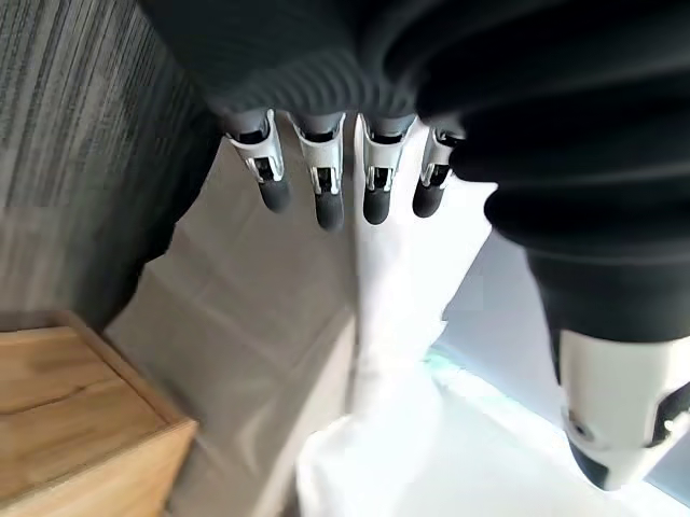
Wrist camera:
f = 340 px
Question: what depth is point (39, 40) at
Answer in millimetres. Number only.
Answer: 471

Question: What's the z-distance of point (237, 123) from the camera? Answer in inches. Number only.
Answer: 3.7

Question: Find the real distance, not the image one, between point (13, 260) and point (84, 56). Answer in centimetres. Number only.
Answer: 37.7

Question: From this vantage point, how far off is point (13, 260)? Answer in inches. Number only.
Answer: 23.8

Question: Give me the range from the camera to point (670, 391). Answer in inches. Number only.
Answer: 3.0

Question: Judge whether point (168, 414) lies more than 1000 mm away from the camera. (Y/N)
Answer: N

